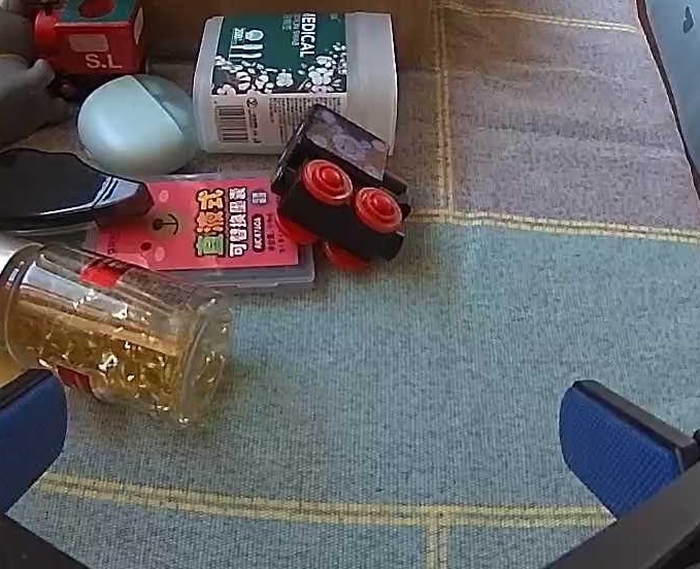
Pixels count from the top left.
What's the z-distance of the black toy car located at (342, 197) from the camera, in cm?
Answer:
26.9
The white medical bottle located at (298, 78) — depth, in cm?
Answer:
29.6
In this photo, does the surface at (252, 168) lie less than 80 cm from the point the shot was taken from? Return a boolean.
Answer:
true
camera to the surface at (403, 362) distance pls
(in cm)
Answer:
27.3
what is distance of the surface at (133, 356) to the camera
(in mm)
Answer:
232
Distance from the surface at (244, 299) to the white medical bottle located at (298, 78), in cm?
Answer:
9.0
